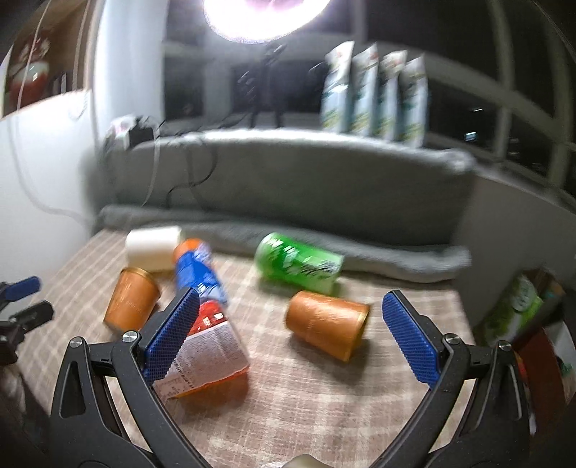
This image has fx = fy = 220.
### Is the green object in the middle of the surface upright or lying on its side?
It is lying on its side.

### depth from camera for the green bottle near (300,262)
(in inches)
I'd say 12 inches.

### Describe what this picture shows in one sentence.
Several colourful rounded objects lie scattered on a wood-look surface in front of a grey raised edge, with dark windows behind and black gripper parts in the foreground.

